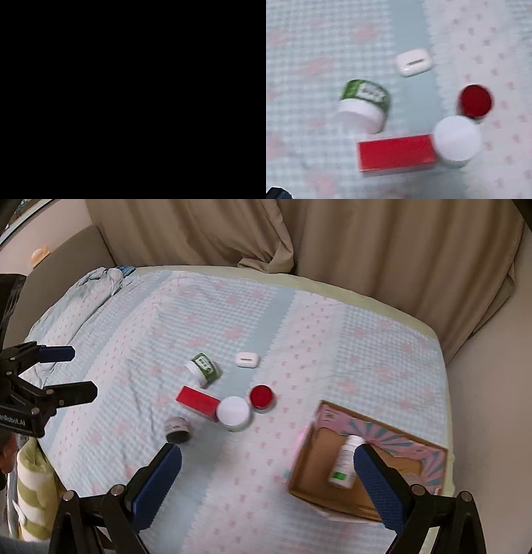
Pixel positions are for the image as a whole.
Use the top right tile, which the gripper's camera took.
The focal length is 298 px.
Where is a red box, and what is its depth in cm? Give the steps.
Pixel: (396, 153)
Endpoints: (358, 158), (435, 150)
Size in the image = sqrt((435 - 358)^2 + (158 - 150)^2) = 77 px
Real size: about 10.2 cm
Depth = focal length * real size / size in the image = 298 * 10.2 / 77 = 39.5 cm
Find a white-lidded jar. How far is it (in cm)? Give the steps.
Pixel: (458, 140)
Endpoints: (453, 116), (460, 166)
Size in the image = sqrt((460 - 453)^2 + (166 - 116)^2) = 50 px
Real size: about 7.1 cm
Depth = focal length * real size / size in the image = 298 * 7.1 / 50 = 42.3 cm
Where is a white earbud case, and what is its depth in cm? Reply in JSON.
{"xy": [414, 63], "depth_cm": 47.5}
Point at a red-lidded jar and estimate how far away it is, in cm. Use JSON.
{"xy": [475, 100], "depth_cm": 43.7}
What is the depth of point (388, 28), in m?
0.509
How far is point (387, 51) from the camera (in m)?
0.489
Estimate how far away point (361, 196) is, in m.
0.389
